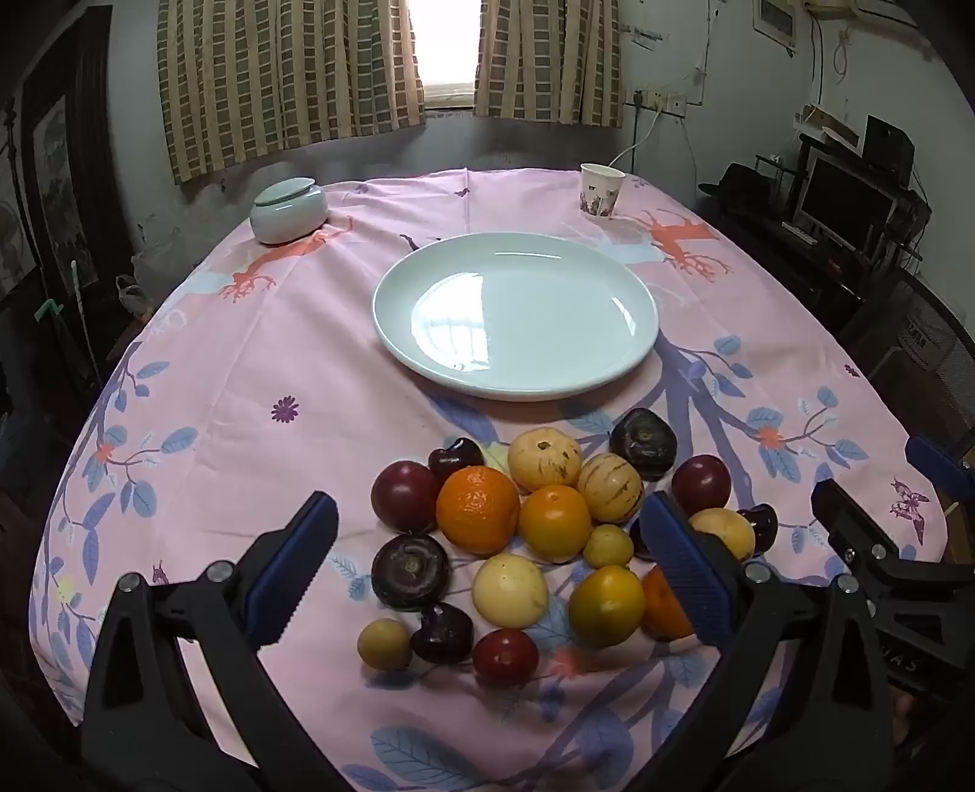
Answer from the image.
<question>Flicking between left and right images of a stereo camera here, which would appear to jump more: the paper cup seen at (601, 180) or the small yellow-tan fruit seen at (543, 457)?
A: the paper cup B: the small yellow-tan fruit</question>
<answer>B: the small yellow-tan fruit</answer>
<question>If a cord tied at the lens exactly reached the small yellow-tan fruit seen at (543, 457), would it be too short for the paper cup seen at (601, 180)?
A: yes B: no</question>
<answer>A: yes</answer>
